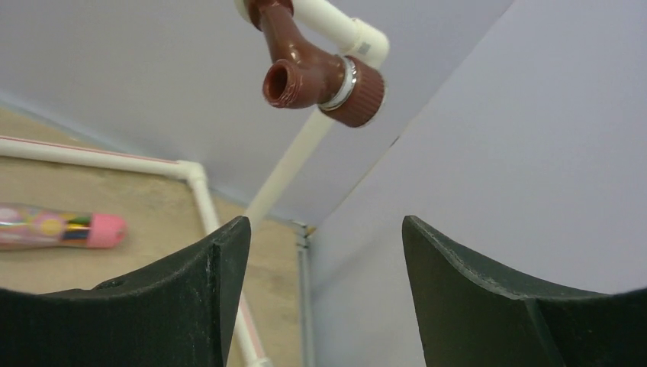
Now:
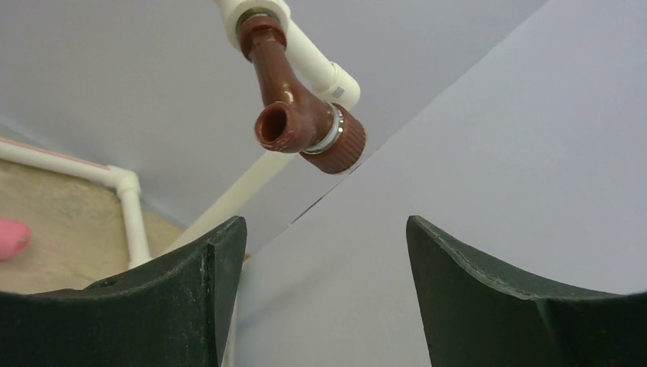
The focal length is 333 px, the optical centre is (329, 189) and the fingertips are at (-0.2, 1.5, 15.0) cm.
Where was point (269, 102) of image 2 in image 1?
[277, 65]
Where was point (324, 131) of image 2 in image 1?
[336, 84]
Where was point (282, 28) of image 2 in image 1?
out of view
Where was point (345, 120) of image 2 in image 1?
[358, 70]
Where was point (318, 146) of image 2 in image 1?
[334, 100]
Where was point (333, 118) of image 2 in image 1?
[345, 70]
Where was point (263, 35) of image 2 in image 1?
[268, 1]
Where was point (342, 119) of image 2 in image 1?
[355, 70]
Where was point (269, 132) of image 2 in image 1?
[276, 91]
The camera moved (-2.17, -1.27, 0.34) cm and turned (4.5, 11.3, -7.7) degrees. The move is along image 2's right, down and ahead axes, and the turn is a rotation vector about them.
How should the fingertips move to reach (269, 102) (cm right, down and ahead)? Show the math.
Match in image 1: (277, 65)
Lens distortion: small
Corrected for the turn = (277, 65) rotated by (-4.5, -11.3, 7.7) degrees = (225, 79)
Disparity in x = 225 − 269 = -44 px
Pixels from centre = 225 − 329 = -104 px
Depth = (focal length × move right − pixels from centre × move ahead) ÷ disparity = (333 × (-2.17) − (-104) × 0.34) ÷ (-44) = (-722.61 − (-35.36)) ÷ (-44) = -687.25 ÷ (-44) = 15.6 cm
Right of the camera = (x − centre x) × depth ÷ focal length = (269 − 329) × 15.6 ÷ 333 = -2.8 cm
Down from the camera = (y − centre y) × depth ÷ focal length = (102 − 189) × 15.6 ÷ 333 = -4.1 cm
Offset = (right, down, depth) − fingertips = (-2.8, -4.1, 15.6) − (-0.2, 1.5, 15.0) = (-2.6, -5.6, 0.6) cm
Between the fingers? no
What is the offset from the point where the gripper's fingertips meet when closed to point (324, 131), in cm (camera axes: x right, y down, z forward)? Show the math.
Match in image 1: (336, 84)
Lens distortion: small
Corrected for the turn = (336, 84) rotated by (-4.5, -11.3, 7.7) degrees = (283, 109)
Disparity in x = 283 − 324 = -41 px
Pixels from centre = 283 − 329 = -46 px
Depth = (focal length × move right − pixels from centre × move ahead) ÷ disparity = (333 × (-2.17) − (-46) × 0.34) ÷ (-41) = (-722.61 − (-15.64)) ÷ (-41) = -706.97 ÷ (-41) = 17.2 cm
Right of the camera = (x − centre x) × depth ÷ focal length = (324 − 329) × 17.2 ÷ 333 = -0.3 cm
Down from the camera = (y − centre y) × depth ÷ focal length = (131 − 189) × 17.2 ÷ 333 = -3.0 cm
Offset = (right, down, depth) − fingertips = (-0.3, -3.0, 17.2) − (-0.2, 1.5, 15.0) = (-0.1, -4.5, 2.2) cm
Between the fingers? no
